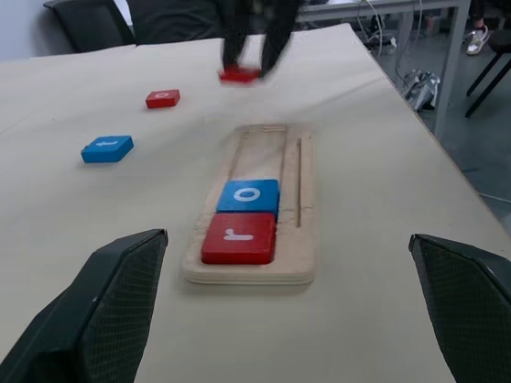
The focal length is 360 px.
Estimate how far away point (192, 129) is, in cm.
30.3
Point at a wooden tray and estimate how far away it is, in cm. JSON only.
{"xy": [265, 151], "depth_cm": 24.7}
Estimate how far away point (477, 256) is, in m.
0.08
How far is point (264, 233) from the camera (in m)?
0.17
